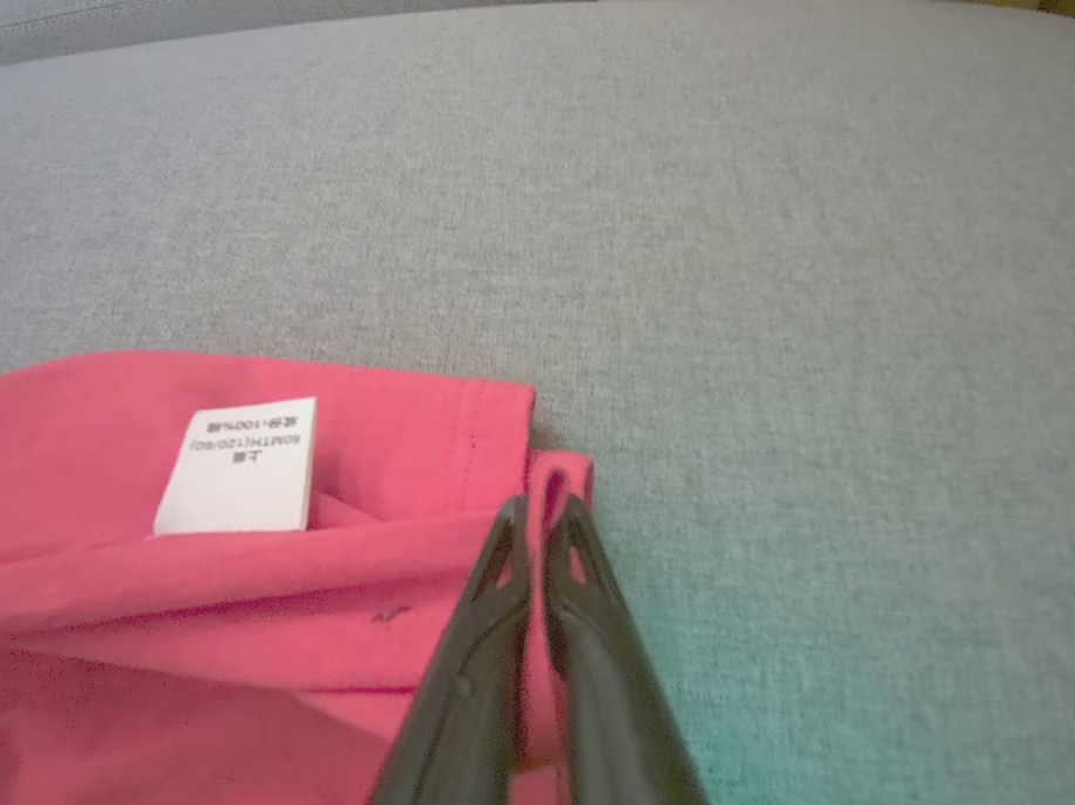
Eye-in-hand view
Point to a label.
(243,466)
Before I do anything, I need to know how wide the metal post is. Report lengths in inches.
I can't spot any metal post.
